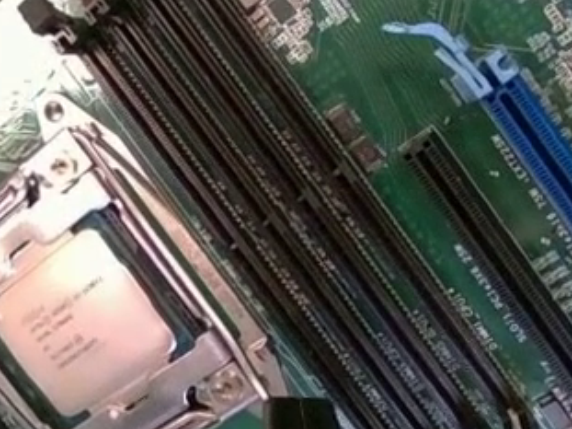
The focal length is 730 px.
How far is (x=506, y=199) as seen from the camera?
6.53 inches

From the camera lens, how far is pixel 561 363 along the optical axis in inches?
6.34

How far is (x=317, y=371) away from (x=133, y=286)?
5.0 centimetres

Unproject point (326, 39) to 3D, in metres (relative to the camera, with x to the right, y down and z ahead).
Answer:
(0.009, -0.039, 0.165)

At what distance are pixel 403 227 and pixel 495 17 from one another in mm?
50

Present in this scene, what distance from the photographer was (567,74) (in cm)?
15.9

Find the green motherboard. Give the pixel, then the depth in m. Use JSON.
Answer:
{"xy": [385, 61], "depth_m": 0.164}

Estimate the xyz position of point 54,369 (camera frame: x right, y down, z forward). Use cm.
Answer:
(-6.1, 4.1, 18.7)

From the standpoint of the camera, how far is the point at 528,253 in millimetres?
168

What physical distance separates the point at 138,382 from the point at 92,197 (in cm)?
4.9

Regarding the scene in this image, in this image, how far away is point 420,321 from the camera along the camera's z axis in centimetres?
17.3

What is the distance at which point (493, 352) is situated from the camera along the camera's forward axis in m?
0.173

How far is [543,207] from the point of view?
0.165 m

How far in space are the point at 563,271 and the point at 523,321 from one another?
15mm

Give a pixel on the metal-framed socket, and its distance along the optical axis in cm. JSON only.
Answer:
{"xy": [201, 418], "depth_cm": 18.5}

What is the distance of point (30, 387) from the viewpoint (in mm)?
192
